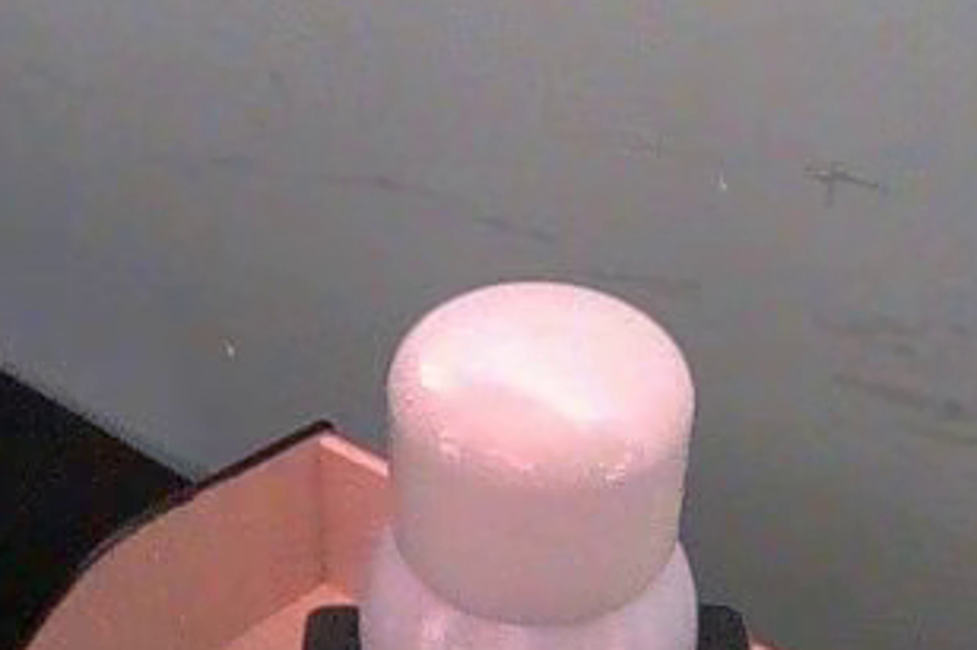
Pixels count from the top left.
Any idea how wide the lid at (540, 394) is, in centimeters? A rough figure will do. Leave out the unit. 3
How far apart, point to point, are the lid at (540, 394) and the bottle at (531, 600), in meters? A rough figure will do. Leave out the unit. 0.02
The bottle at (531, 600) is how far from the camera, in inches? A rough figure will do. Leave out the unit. 5
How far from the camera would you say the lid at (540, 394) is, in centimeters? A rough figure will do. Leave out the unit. 13
